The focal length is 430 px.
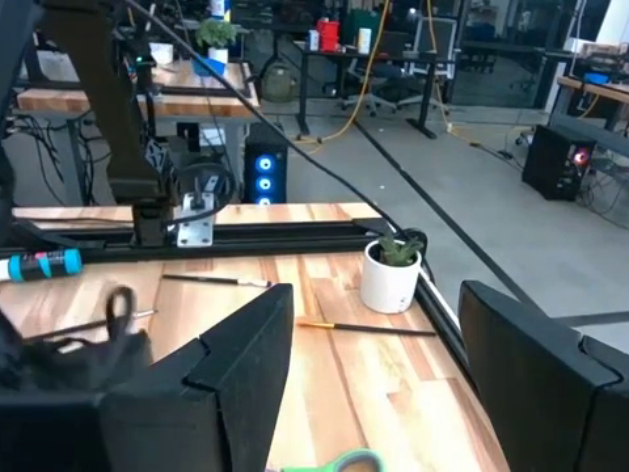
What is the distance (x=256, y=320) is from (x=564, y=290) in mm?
2452

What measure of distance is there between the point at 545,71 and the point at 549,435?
596.6 cm

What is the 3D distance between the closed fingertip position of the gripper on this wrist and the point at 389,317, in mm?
471

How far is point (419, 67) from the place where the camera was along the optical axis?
452.4cm

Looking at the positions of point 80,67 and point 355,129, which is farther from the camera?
point 355,129

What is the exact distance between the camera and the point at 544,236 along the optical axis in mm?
2647

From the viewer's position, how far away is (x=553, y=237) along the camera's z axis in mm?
2638

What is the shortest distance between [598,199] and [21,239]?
12.042 ft

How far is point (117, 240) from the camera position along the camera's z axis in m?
0.660

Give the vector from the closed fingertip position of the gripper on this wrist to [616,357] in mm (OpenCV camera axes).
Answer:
(29, 2, -45)

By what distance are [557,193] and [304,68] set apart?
2661mm

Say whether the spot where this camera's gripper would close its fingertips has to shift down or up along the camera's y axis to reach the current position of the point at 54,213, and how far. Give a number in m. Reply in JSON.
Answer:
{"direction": "up", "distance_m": 0.057}

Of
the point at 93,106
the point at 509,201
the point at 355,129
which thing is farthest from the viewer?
the point at 355,129

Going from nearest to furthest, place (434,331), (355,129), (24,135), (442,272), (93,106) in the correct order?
(93,106)
(434,331)
(24,135)
(442,272)
(355,129)

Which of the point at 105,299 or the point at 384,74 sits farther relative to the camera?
the point at 384,74

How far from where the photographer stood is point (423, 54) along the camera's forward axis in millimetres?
3962

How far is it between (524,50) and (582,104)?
1681 mm

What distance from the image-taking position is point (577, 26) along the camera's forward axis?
338.2 centimetres

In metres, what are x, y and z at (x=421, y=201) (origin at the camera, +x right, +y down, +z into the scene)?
(0.765, -0.248, 2.983)

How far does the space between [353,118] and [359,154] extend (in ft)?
3.513

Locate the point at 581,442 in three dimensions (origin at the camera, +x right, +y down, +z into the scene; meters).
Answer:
(0.039, 0.030, 0.059)

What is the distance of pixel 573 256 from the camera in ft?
8.045

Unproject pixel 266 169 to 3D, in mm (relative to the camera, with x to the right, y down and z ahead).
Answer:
(-250, -356, 2308)

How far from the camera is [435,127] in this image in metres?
4.702

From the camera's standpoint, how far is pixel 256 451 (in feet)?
0.253

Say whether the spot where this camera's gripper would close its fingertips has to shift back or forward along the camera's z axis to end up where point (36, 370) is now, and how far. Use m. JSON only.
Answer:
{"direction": "forward", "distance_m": 0.165}

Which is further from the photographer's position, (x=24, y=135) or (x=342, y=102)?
(x=342, y=102)
